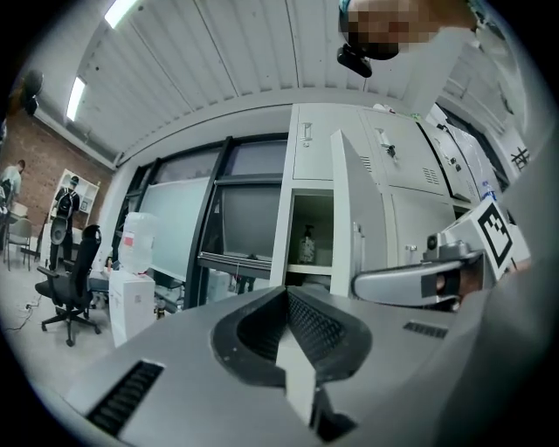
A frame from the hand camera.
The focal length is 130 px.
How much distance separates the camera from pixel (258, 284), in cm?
The camera is 115.8 cm from pixel (258, 284).
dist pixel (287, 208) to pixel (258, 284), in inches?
They're about 40.9 in apart.
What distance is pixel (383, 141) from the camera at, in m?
Somewhere near 0.358 m.
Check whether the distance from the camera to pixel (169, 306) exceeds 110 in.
No
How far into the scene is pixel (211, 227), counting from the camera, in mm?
It's about 1255 mm away.
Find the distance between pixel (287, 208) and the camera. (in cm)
Around 34.8 cm.
